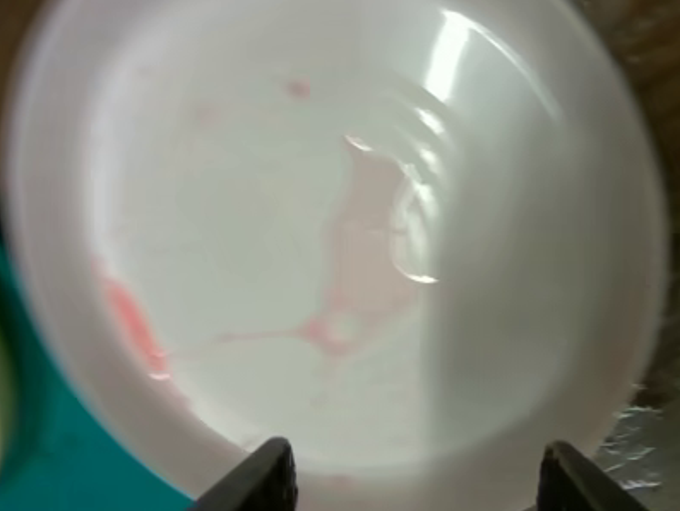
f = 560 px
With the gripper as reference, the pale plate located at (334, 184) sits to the left.
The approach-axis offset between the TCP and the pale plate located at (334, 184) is 8.4cm.
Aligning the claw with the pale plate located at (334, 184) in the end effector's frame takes 2.4cm to the left and 2.6cm up.
